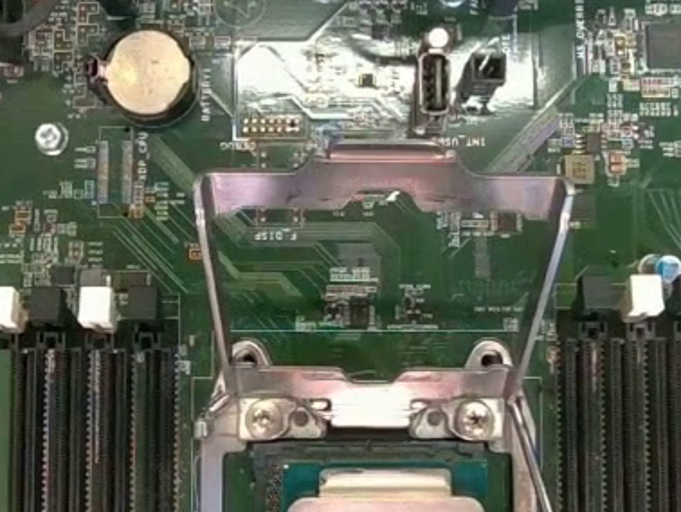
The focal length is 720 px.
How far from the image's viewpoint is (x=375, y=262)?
0.543 feet

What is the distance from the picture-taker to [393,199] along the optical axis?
16.7 centimetres

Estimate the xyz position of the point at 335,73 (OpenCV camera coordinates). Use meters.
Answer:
(-0.001, -0.043, 0.170)

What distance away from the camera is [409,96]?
0.555ft

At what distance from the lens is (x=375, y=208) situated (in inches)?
6.57

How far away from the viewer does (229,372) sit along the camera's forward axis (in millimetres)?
161

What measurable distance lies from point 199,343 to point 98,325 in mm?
25

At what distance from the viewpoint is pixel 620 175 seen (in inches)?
6.58

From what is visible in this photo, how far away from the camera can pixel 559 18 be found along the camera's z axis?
0.171 m

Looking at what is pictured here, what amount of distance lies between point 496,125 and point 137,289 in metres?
0.090

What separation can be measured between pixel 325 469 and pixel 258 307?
0.039 metres

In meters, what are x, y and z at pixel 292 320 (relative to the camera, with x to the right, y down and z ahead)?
(-0.011, 0.015, 0.164)

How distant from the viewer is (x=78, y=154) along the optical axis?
0.168 metres

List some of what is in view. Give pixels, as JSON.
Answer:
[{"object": "cpu cover", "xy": [381, 184]}]

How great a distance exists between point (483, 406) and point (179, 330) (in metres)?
0.071
